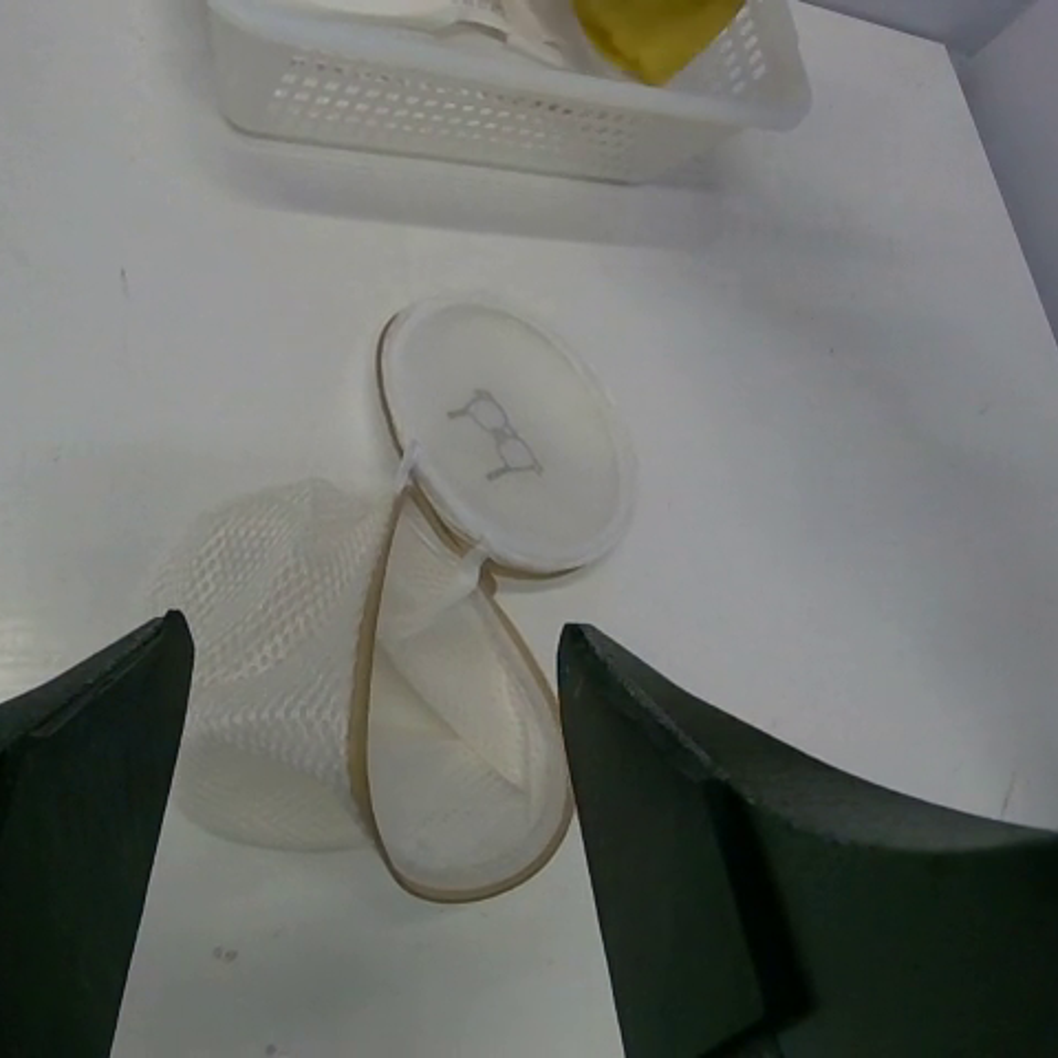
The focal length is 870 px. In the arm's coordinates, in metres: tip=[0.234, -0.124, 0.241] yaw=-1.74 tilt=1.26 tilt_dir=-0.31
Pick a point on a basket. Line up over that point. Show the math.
Basket: at (309, 78)
Going straight down, the gripper lands at: (168, 753)
Gap right in the image ≈ 0.022 m
Gap up in the image ≈ 0.298 m
Image right, in the arm's axes = (cos(yaw), sin(yaw)) = (cos(-1.74), sin(-1.74)) = (-0.168, -0.986)
Image up, in the arm's axes = (-sin(yaw), cos(yaw)) = (0.986, -0.168)
Move = gap right × image right + gap up × image up = 0.022 × (-0.168, -0.986) + 0.298 × (0.986, -0.168) = (0.290, -0.072) m
Goal = tip + move = (0.234, -0.124) + (0.290, -0.072) = (0.524, -0.196) m
Distance to move = √(0.290² + (-0.072)²) = 0.299 m
Lined up before moving (within 0.02 m)? 0.299 ≥ 0.02, so no
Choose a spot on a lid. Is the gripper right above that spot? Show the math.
Lid: at (525, 463)
Going straight down, the gripper lands at: (168, 753)
Gap right in the image ≈ 0.168 m
Gap up in the image ≈ 0.157 m
Image right, in the arm's axes = (cos(yaw), sin(yaw)) = (cos(-1.74), sin(-1.74)) = (-0.168, -0.986)
Image up, in the arm's axes = (-sin(yaw), cos(yaw)) = (0.986, -0.168)
Move = gap right × image right + gap up × image up = 0.168 × (-0.168, -0.986) + 0.157 × (0.986, -0.168) = (0.127, -0.192) m
Goal = tip + move = (0.234, -0.124) + (0.127, -0.192) = (0.361, -0.316) m
Distance to move = √(0.127² + (-0.192)²) = 0.230 m
Lined up (within 0.02 m)? 0.230 ≥ 0.02, so no
